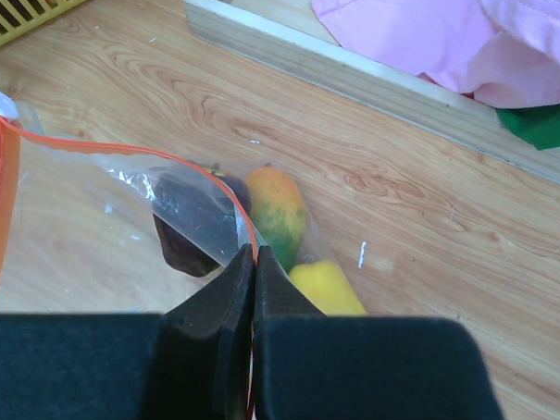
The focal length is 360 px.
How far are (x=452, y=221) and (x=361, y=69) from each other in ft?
0.575

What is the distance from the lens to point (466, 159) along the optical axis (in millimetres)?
379

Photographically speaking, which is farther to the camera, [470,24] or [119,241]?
[470,24]

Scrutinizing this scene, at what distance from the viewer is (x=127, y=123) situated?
0.370 metres

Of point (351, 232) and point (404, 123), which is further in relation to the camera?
point (404, 123)

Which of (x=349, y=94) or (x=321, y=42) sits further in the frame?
(x=349, y=94)

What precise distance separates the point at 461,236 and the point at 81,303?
14.69 inches

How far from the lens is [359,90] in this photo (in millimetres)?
366

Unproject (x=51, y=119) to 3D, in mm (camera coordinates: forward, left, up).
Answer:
(367, 239, 94)

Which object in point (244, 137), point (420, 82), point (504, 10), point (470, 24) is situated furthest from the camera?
point (470, 24)

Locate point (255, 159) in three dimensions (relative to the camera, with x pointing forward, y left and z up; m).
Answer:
(0.369, 0.026, 0.052)

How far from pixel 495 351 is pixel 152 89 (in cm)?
43.1

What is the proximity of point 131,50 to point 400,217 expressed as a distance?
0.338 m

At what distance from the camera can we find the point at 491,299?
351mm

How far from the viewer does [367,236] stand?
35.8 centimetres

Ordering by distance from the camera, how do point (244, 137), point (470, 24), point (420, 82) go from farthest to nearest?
point (470, 24)
point (244, 137)
point (420, 82)

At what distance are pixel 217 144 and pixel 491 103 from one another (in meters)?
0.258

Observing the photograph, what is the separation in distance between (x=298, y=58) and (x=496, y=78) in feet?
0.582

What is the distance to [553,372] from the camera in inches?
13.36

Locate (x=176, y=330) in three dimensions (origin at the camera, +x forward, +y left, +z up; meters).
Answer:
(0.040, 0.012, -0.013)

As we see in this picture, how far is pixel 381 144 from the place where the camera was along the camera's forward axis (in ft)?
1.242

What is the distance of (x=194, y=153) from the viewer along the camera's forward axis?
367mm

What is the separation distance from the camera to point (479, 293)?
35.1 cm
